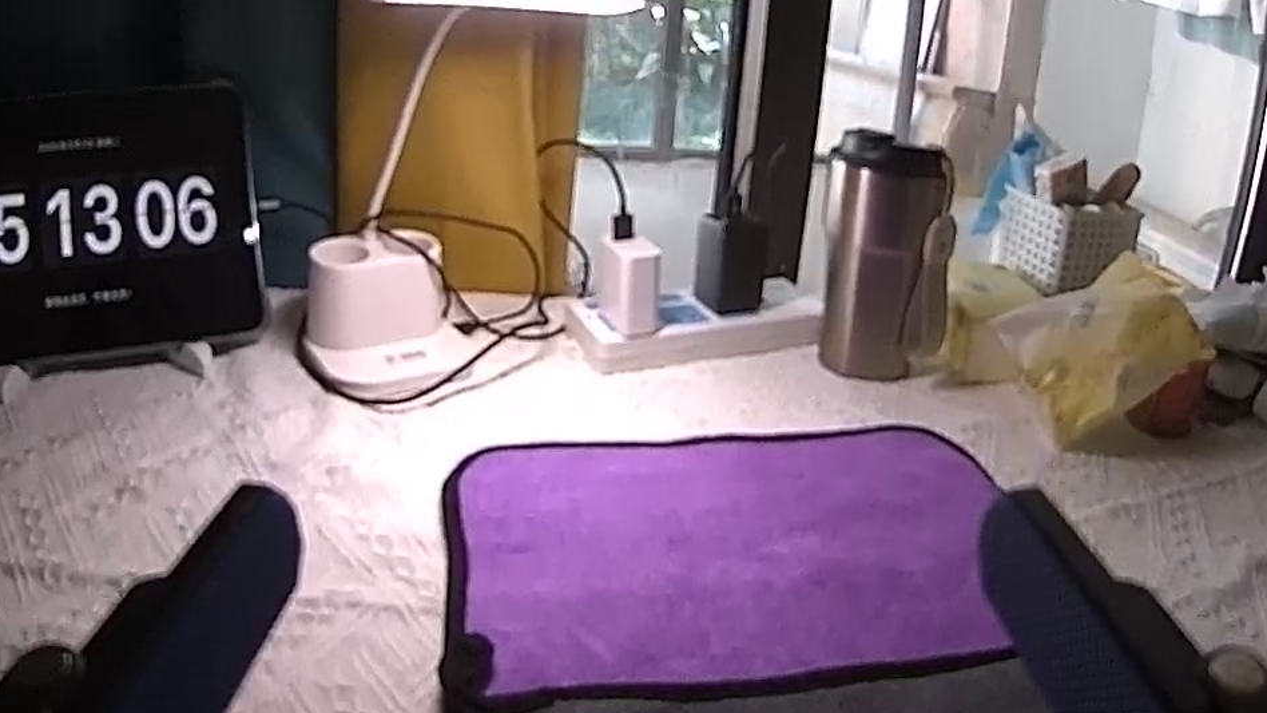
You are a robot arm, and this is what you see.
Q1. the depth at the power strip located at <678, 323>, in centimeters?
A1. 57.3 centimeters

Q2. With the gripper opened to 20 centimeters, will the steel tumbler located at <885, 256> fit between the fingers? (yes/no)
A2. yes

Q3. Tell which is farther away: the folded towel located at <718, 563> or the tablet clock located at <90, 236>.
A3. the tablet clock

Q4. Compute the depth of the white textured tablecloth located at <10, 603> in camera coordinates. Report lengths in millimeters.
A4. 258 millimeters

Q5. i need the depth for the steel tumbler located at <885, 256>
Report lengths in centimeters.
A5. 52.5 centimeters

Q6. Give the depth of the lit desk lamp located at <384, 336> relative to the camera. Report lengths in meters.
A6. 0.526 meters

